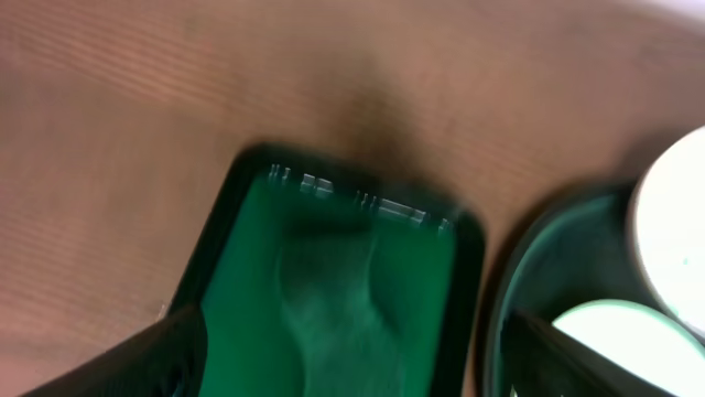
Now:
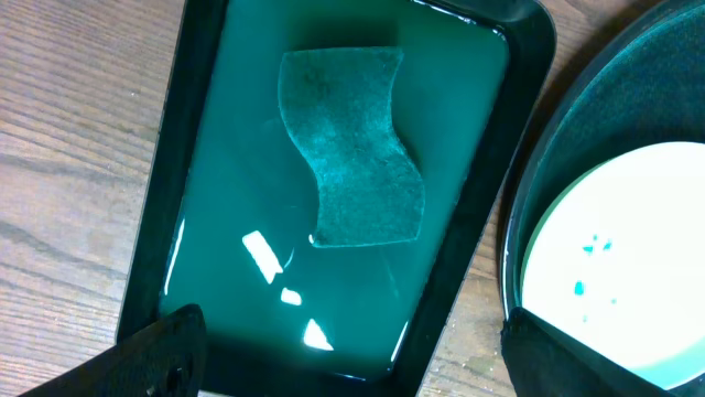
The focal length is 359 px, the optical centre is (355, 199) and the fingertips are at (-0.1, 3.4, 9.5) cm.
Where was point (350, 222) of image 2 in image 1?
[336, 391]
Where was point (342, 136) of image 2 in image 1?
[328, 309]
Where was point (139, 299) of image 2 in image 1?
out of view
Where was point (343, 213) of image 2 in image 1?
[328, 382]
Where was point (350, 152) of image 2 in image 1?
[335, 324]
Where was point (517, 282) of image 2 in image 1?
out of view
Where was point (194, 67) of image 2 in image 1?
[208, 255]
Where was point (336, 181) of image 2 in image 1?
[322, 350]
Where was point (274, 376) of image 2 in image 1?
out of view
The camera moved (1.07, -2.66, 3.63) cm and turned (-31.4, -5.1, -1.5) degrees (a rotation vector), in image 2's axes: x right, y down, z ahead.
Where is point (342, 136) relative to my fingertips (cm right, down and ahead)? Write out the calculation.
Match in image 1: (328, 309)
Lens distortion: small
With the camera's turn undone = (328, 309) rotated by (31.4, 5.1, 1.5) degrees = (361, 107)
Shift in y = 107 - 136 = -29 px
Pixels from centre = 107 - 199 = -92 px
Depth = (focal length · move down - pixels from centre · move ahead) / shift = (359 · (-2.66) - (-92) · 3.63) / (-29) = (-954.94 - (-333.96)) / (-29) = -620.98 / (-29) = 21.4 cm
Right of the camera = (x - centre x) · depth / focal length = (342 - 355) · 21.4 / 359 = -0.8 cm
Down from the camera = (y - centre y) · depth / focal length = (136 - 199) · 21.4 / 359 = -3.8 cm
From the fingertips = (right, down, depth) - fingertips = (-0.8, -3.8, 21.4) - (-0.1, 3.4, 9.5) = (-0.7, -7.2, 11.9) cm
Would the fingertips close on that exact spot? no
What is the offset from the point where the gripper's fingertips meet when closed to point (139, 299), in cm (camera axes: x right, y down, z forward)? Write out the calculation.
Match in image 1: out of view, so can't triangulate
Depth ≈ 21.7 cm
Right of the camera ≈ -13.2 cm
Down from the camera ≈ 6.1 cm
From the fingertips = (right, down, depth) - fingertips = (-13.2, 6.1, 21.7) - (-0.1, 3.4, 9.5) = (-13.1, 2.7, 12.2) cm
Would the fingertips close on that exact spot? no
